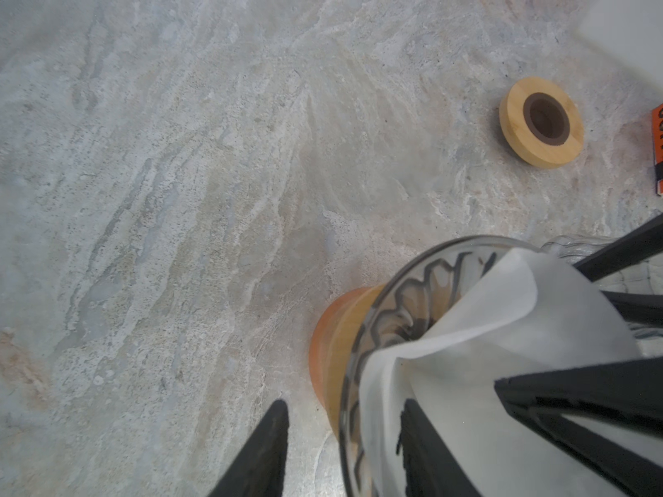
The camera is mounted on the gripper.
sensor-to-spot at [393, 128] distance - 29.0 centimeters.
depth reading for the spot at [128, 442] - 19.7 centimeters.
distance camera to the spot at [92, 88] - 24.6 centimeters.
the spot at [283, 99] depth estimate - 27.5 centimeters.
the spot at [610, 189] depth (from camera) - 32.6 centimeters.
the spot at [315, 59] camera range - 29.1 centimeters.
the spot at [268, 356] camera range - 22.3 centimeters.
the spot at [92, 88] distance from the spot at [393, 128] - 26.8 centimeters.
